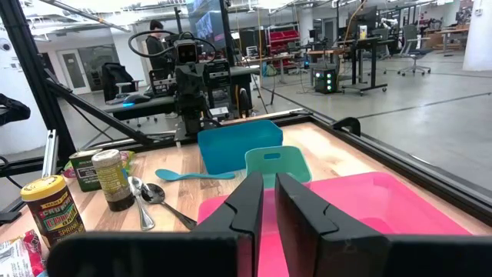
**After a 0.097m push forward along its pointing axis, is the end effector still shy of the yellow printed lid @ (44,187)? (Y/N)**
Y

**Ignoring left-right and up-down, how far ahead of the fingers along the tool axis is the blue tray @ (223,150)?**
389mm

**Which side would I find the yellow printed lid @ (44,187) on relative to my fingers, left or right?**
Left

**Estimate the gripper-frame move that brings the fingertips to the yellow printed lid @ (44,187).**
Left: 279mm / down: 119mm / forward: 192mm

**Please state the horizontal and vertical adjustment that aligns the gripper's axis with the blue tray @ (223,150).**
Left: 59mm / down: 148mm

